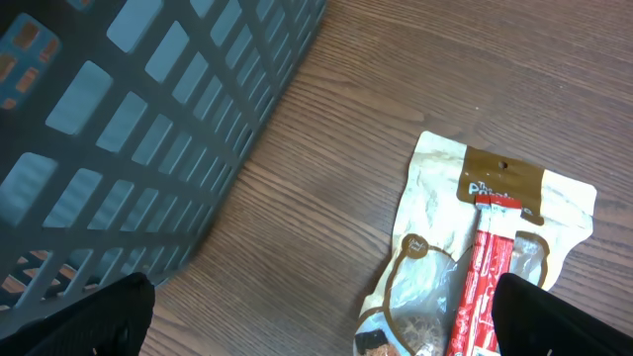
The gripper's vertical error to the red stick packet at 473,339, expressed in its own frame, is 0.135 m down.
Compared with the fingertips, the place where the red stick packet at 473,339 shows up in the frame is lower.
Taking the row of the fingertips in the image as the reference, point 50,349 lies below it.
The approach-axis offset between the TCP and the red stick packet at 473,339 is 0.087 m.
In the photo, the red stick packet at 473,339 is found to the right of the gripper.
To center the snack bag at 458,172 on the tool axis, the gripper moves 0.128 m right and 0.050 m down.
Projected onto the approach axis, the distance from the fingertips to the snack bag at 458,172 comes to 0.194 m.
